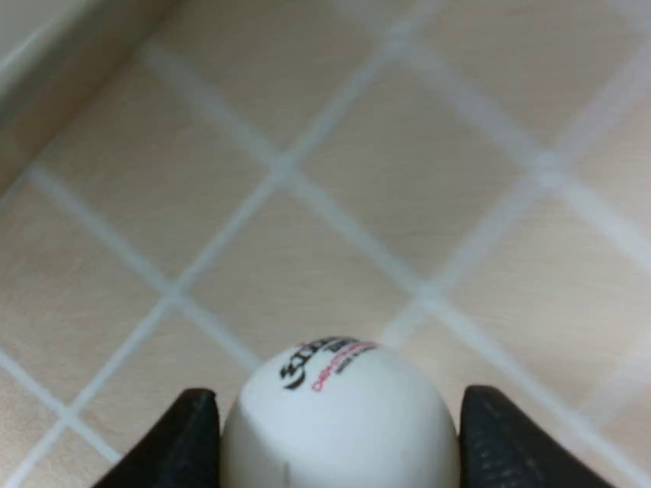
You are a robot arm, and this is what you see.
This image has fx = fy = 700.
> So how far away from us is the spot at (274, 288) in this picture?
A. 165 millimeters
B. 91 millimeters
A.
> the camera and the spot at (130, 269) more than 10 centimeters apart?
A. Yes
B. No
A.
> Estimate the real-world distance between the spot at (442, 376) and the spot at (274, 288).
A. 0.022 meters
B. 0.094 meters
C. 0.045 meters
C.
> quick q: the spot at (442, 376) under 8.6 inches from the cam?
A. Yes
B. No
A.
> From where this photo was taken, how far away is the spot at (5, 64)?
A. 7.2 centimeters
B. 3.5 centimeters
A.
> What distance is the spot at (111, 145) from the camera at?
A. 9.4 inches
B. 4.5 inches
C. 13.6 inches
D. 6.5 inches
D.
